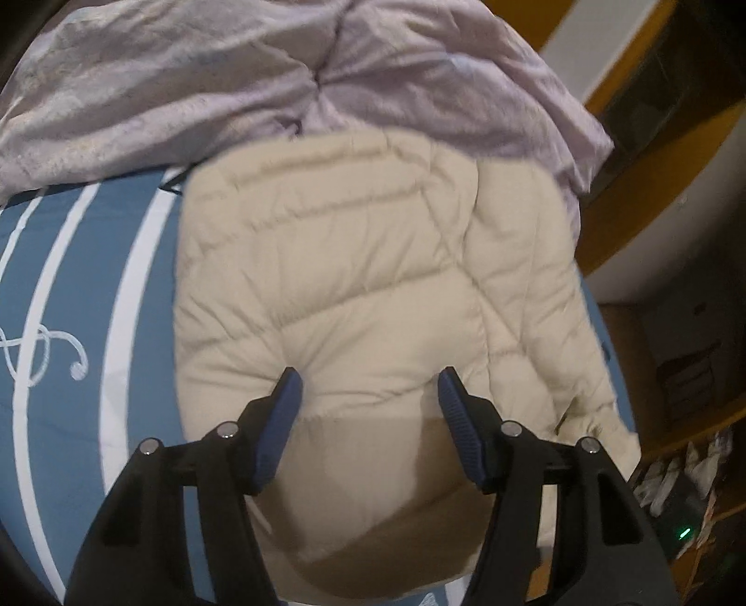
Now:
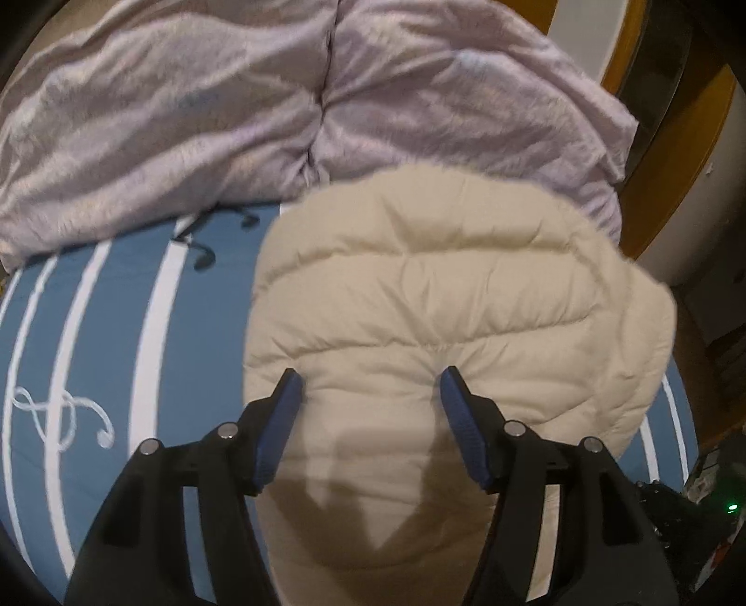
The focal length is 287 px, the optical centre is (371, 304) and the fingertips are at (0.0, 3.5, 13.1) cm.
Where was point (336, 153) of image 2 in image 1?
[323, 127]
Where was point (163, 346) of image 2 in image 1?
[143, 283]
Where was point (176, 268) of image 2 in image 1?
[162, 215]
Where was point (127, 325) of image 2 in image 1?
[109, 263]
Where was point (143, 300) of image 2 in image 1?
[127, 242]
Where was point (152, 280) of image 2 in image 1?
[137, 224]
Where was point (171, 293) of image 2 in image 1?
[155, 237]
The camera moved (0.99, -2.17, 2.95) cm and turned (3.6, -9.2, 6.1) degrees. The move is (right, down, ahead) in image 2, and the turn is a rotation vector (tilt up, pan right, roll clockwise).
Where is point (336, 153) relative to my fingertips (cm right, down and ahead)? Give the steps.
Match in image 1: (323, 127)
Lens distortion: too large to triangulate
Depth ≈ 29.4 cm
Right of the camera ≈ -4.0 cm
Down from the camera ≈ -17.2 cm
Offset = (right, down, depth) − fingertips = (-4.0, -17.2, 29.4) − (0.0, 3.5, 13.1) = (-4.0, -20.7, 16.3) cm
Between the fingers? no
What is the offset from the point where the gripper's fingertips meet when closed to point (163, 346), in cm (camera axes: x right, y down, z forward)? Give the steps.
Match in image 1: (143, 283)
Lens distortion: too large to triangulate
Depth ≈ 19.6 cm
Right of the camera ≈ -17.8 cm
Down from the camera ≈ 3.6 cm
Offset = (right, down, depth) − fingertips = (-17.8, 3.6, 19.6) − (0.0, 3.5, 13.1) = (-17.8, 0.1, 6.5) cm
Between the fingers? no
